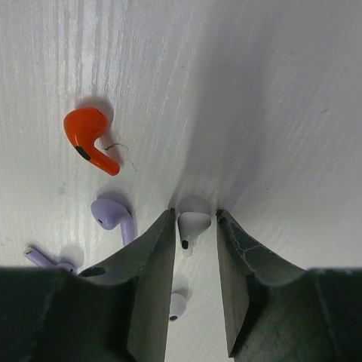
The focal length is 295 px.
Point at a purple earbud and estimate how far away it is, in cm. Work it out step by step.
Location: (113, 215)
Edges: (105, 228), (125, 208)
Size in pixels = sqrt((125 - 105)^2 + (228 - 208)^2) = 28 px
Physical size: about 1.3 cm
Distance = focal length * physical size / size in pixels = 295 * 1.3 / 28 = 13.7 cm
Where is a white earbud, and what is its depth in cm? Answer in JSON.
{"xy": [194, 220], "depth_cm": 14.2}
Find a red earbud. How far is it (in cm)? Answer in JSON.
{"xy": [88, 136], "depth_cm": 11.5}
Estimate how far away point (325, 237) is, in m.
0.157
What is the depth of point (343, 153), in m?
0.128
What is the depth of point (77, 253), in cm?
16.8
